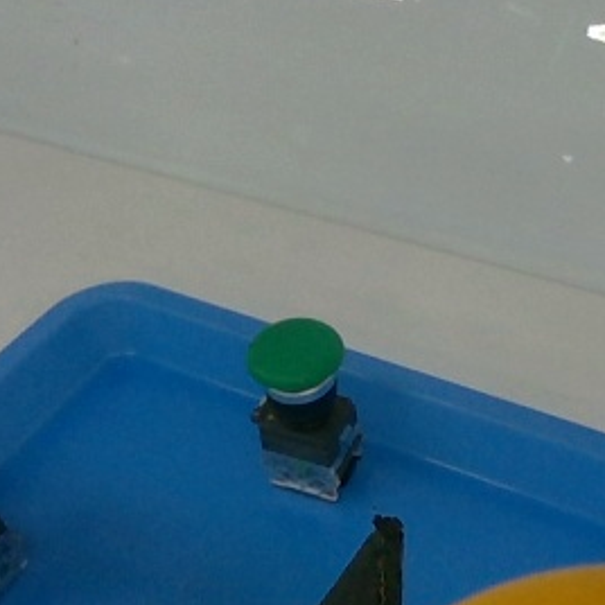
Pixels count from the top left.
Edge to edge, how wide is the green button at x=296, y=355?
4cm
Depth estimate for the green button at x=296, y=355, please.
35cm
